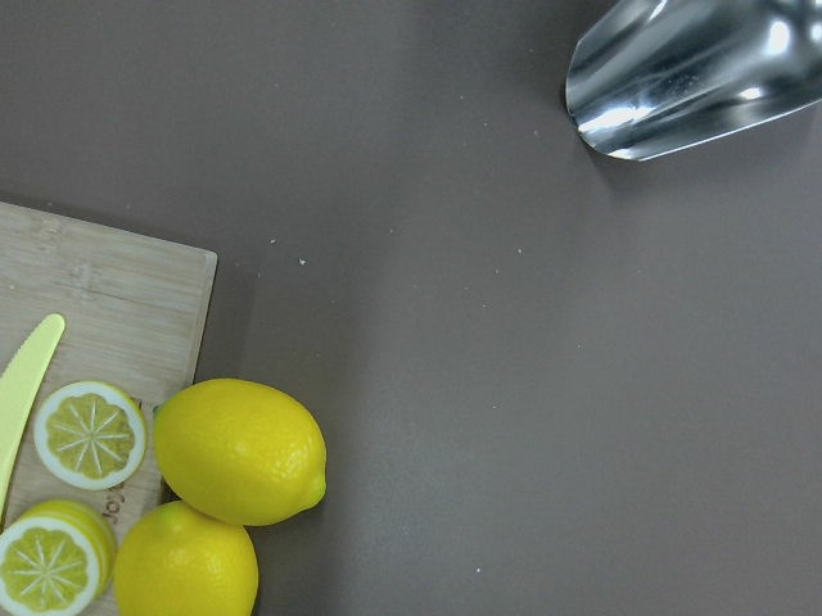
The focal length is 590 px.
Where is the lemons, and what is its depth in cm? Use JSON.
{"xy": [238, 449], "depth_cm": 27.0}
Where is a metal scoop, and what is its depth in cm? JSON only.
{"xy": [681, 64], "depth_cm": 29.2}
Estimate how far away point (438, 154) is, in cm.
32.1
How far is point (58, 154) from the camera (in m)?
0.323
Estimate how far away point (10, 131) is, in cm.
32.3
